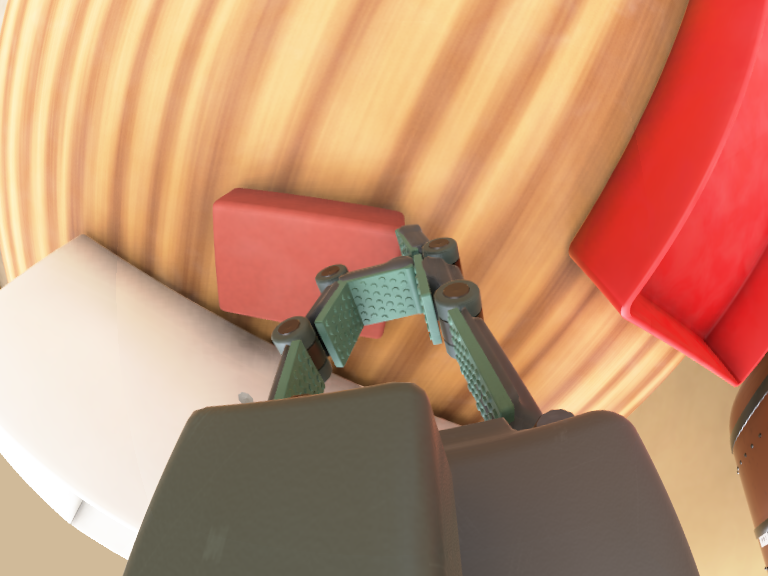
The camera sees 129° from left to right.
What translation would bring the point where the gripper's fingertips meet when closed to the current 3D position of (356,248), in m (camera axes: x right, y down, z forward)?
(-0.022, -0.013, 0.041)

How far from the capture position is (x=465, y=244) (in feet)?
0.83

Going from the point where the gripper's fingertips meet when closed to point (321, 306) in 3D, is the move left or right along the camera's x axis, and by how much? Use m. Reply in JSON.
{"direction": "left", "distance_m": 0.030}

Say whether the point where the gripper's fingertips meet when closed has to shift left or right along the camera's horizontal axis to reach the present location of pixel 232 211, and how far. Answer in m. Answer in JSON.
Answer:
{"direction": "left", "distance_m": 0.103}

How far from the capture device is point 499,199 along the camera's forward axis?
0.763 feet

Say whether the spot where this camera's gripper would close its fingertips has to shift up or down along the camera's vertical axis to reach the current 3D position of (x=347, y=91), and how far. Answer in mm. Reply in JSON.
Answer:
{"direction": "up", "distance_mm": 117}

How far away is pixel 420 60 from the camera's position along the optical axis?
185mm

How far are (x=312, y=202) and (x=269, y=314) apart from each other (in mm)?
88

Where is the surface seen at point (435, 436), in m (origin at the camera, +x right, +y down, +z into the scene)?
(0.005, 0.014, 0.031)

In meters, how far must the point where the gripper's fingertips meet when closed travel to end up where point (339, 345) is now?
0.06

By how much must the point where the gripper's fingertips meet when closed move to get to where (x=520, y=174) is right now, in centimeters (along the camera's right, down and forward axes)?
(9.3, -7.0, 5.0)

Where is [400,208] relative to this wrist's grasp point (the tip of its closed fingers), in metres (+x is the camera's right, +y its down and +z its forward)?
(0.007, -0.045, 0.068)

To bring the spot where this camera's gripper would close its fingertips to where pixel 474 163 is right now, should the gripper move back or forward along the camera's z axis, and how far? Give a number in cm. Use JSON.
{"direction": "forward", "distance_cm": 4.8}

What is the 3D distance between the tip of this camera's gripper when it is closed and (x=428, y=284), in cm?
4.2

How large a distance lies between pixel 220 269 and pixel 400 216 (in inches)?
5.22

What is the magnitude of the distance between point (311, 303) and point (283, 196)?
0.255 feet

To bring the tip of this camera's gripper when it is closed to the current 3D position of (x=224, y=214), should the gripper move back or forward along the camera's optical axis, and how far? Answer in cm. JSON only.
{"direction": "forward", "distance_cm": 3.1}

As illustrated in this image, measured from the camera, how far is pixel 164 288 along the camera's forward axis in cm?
26.9

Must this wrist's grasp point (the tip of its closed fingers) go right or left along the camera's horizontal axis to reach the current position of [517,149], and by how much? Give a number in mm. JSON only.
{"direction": "right", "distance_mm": 88}

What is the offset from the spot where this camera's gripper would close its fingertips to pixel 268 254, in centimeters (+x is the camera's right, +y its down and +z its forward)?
(-8.2, -1.1, 4.5)
